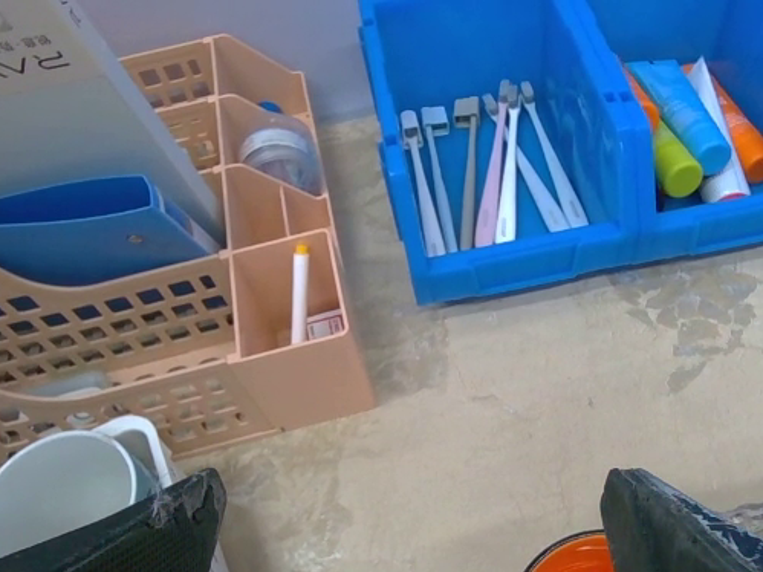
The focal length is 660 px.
- How far off is the mug near column 71, row 481 from the hand's fingertips?
A. 269 mm
B. 380 mm
C. 536 mm
- A
- How far must the arm move sideways so the gripper is aligned with the white toothbrush near column 571, row 202?
A. left by 93 mm
B. right by 93 mm
- B
